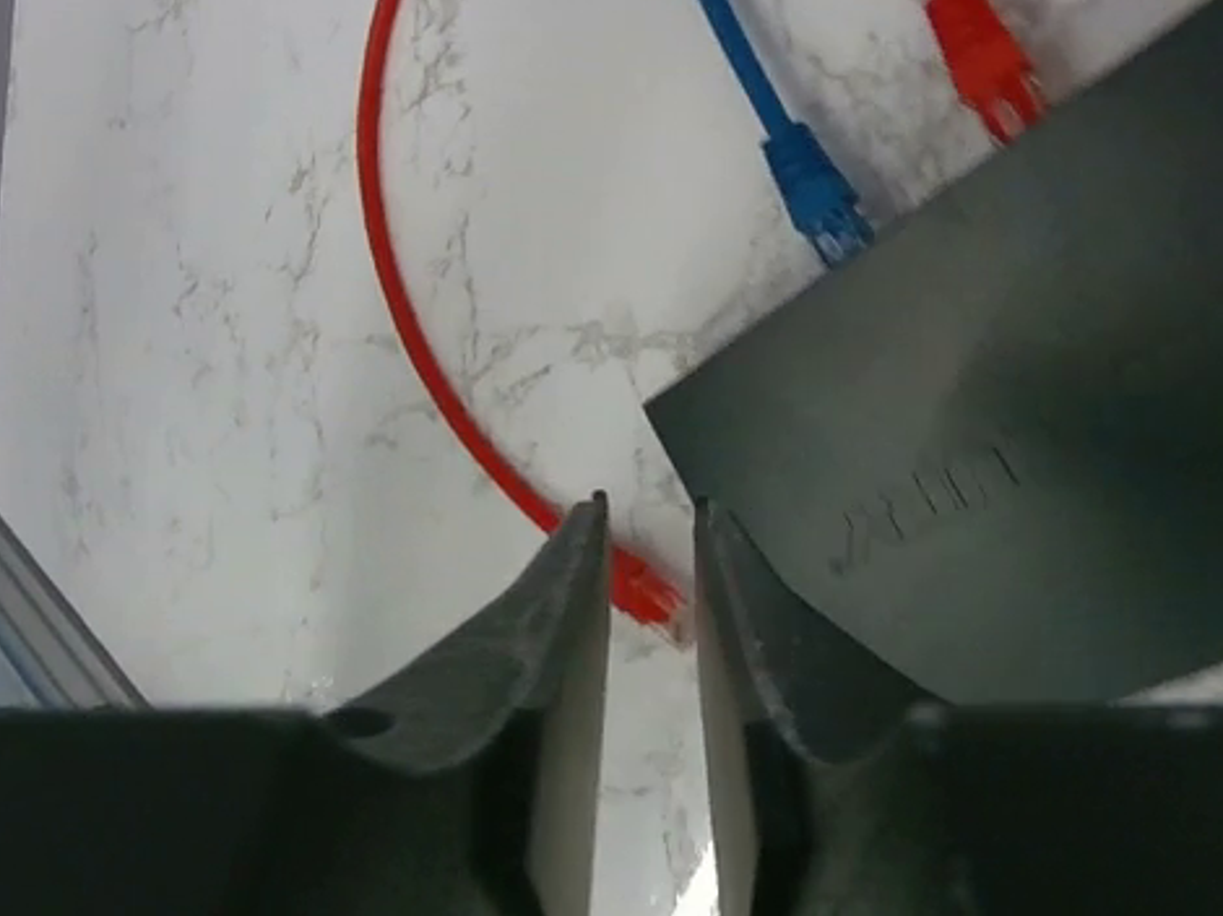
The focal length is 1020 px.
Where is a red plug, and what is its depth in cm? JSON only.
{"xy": [987, 61], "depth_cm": 19.2}
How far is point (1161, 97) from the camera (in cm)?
16.7
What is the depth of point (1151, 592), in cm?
17.9
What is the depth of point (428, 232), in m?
0.313
